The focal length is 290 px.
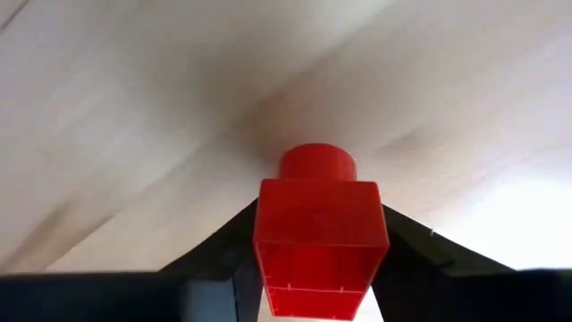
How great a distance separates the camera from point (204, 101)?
105mm

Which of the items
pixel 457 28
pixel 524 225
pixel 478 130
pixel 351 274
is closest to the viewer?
pixel 351 274

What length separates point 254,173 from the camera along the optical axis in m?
0.121

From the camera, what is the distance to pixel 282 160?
9.8 cm

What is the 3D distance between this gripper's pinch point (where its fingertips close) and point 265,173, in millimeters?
25

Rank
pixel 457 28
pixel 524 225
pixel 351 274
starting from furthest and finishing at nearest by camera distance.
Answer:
pixel 524 225
pixel 457 28
pixel 351 274

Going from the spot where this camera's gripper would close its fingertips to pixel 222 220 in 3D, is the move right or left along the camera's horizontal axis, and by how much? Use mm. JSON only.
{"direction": "left", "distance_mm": 37}

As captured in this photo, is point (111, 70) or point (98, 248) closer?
point (111, 70)

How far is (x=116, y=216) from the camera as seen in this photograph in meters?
0.127

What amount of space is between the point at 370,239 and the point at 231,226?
3.7 centimetres

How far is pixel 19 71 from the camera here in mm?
95

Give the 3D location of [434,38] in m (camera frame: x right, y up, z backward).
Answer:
(0.053, 0.042, -0.100)

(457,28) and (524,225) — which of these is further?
(524,225)

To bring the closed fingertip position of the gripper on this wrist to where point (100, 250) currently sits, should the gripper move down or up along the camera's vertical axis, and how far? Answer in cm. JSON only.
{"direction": "down", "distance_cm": 2.4}

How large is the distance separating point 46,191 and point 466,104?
0.567 ft

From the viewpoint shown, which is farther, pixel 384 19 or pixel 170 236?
pixel 170 236

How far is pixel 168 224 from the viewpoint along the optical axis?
0.431 feet

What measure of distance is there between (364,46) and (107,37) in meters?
0.084

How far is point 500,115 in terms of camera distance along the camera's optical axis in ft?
0.382

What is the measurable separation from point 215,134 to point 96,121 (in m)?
0.043

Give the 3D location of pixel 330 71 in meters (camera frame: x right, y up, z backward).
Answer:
(0.017, 0.032, -0.103)

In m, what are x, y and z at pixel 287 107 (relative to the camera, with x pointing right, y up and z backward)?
(0.002, 0.020, -0.108)

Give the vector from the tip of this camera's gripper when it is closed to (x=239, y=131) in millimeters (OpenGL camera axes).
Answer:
(-27, 29, -2)

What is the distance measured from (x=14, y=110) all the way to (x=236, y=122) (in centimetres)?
7.7

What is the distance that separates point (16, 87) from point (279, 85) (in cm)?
8.9

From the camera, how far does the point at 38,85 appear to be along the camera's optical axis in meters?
0.098

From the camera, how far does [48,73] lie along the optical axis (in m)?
0.096
